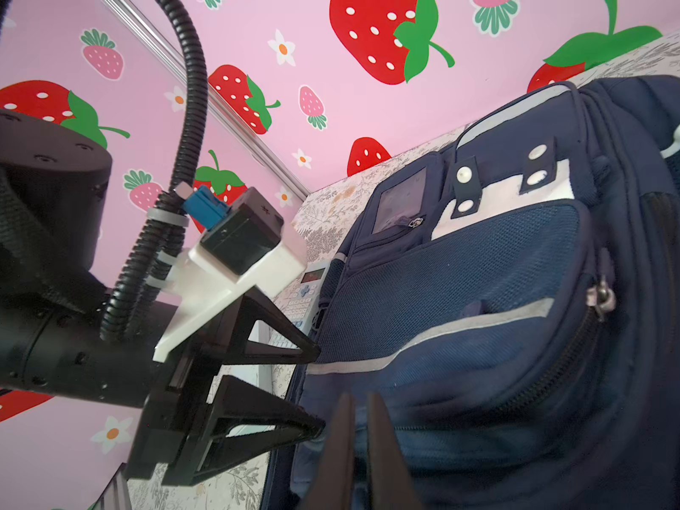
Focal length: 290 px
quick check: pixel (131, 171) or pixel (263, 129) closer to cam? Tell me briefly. Pixel (131, 171) and pixel (263, 129) differ in depth, and the closer of them is pixel (131, 171).
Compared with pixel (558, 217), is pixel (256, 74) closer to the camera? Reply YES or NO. NO.
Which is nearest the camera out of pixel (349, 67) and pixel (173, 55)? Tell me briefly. The nearer to the camera, of pixel (349, 67) and pixel (173, 55), is pixel (349, 67).
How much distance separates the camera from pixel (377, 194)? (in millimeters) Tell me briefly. Pixel (377, 194) appears at a camera distance of 383 mm.
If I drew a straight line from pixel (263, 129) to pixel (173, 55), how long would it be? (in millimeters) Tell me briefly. The straight-line distance between pixel (263, 129) and pixel (173, 55) is 245 mm.
